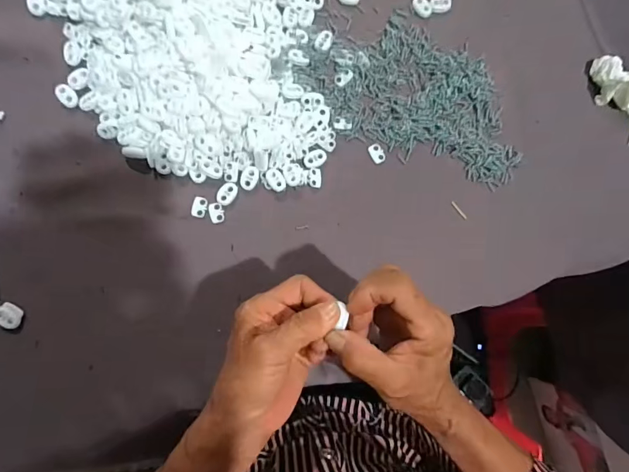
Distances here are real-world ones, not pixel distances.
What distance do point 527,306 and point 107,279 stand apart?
2.222 ft

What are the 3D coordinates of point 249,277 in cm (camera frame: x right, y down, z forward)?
(-5.9, 3.9, 38.5)

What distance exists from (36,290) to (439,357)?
343mm

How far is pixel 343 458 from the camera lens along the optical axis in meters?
0.341

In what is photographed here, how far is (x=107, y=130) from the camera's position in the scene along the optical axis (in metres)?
0.390

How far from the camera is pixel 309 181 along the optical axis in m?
0.400

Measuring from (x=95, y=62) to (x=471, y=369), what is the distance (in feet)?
2.682

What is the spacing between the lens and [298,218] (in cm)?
39.9

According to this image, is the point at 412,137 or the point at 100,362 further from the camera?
the point at 412,137

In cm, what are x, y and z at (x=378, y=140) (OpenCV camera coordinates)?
(6.4, -9.3, 41.3)

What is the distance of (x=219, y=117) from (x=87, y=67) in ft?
0.440

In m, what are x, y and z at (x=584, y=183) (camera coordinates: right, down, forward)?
(0.280, -0.054, 0.428)

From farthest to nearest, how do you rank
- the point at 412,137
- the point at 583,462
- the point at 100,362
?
the point at 583,462
the point at 412,137
the point at 100,362

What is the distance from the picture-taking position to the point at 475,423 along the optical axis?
0.298 metres

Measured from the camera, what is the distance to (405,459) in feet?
1.253

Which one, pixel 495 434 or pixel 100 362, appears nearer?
pixel 495 434

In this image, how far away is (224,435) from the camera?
0.257 m

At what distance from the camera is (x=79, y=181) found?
1.273 feet

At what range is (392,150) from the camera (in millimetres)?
412

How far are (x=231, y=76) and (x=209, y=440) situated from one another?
29.7 cm

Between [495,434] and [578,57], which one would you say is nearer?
[495,434]

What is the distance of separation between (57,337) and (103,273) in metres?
0.066

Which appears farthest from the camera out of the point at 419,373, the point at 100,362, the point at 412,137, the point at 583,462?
the point at 583,462
